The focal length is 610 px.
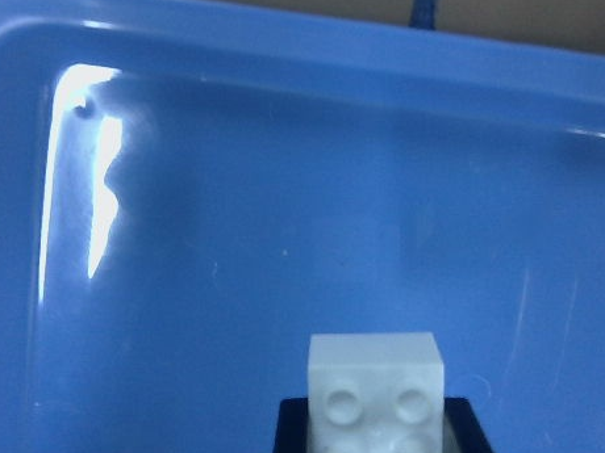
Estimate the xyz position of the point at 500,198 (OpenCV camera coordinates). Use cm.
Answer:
(7.4, -1.0, 22.5)

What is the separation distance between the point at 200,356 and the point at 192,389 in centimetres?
1.4

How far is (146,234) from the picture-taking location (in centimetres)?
23.0

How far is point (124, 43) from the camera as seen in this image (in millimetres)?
197

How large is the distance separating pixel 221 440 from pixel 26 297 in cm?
9.3

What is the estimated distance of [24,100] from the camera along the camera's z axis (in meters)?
0.21

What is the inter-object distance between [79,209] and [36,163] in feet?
0.07

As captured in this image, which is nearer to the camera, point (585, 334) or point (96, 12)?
point (96, 12)

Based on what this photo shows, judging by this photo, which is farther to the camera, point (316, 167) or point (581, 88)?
point (316, 167)

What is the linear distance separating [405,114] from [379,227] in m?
0.04

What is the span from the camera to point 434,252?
22.9cm

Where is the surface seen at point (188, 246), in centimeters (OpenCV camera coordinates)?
(-4.2, 0.7, 23.0)

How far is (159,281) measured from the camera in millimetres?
233

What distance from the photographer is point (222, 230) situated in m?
0.23

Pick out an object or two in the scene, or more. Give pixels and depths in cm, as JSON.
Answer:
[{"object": "held white block", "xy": [375, 405], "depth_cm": 14.1}]

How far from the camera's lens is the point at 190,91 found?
219mm

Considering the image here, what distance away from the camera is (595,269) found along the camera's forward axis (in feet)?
0.75
